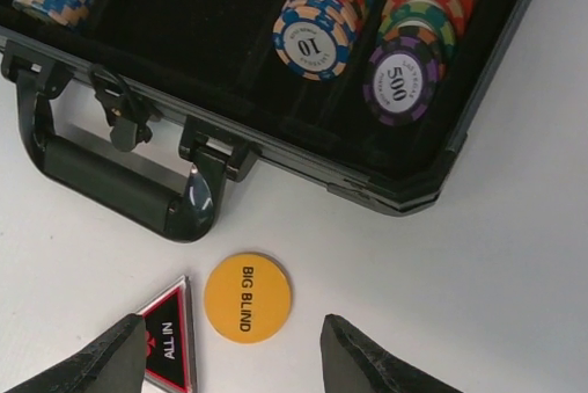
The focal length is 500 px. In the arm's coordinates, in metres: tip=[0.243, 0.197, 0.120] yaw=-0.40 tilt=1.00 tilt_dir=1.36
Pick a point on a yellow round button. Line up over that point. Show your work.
Yellow round button: at (247, 292)
Where the gripper would land: (299, 315)
Offset right in the picture ≈ -0.028 m
Offset up in the picture ≈ 0.012 m
Picture right, in the arm's axes = (cos(yaw), sin(yaw)) = (cos(-0.40), sin(-0.40)) = (0.921, -0.389)
Picture up, in the arm's axes = (-sin(yaw), cos(yaw)) = (0.389, 0.921)
Move = offset right × picture right + offset up × picture up = -0.028 × (0.921, -0.389) + 0.012 × (0.389, 0.921) = (-0.021, 0.022) m
Goal = tip + move = (0.243, 0.197) + (-0.021, 0.022) = (0.222, 0.219) m
Length of the move = √((-0.021)² + 0.022²) = 0.030 m
Lined up before moving (within 0.02 m)? 0.030 ≥ 0.02, so no
